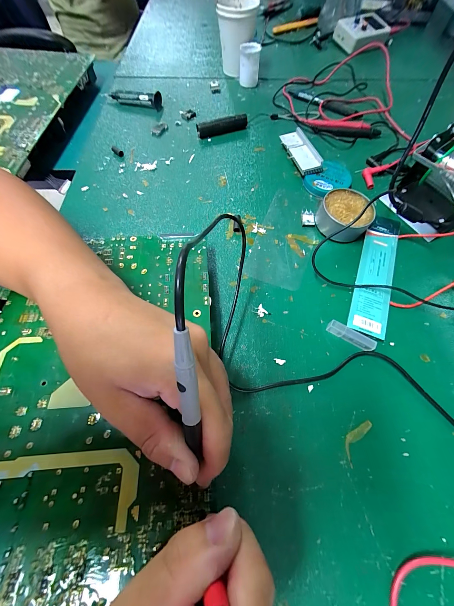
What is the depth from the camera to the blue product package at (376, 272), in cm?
28.5
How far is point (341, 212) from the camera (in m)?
0.291
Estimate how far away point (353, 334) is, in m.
0.246
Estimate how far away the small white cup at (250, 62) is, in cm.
44.5
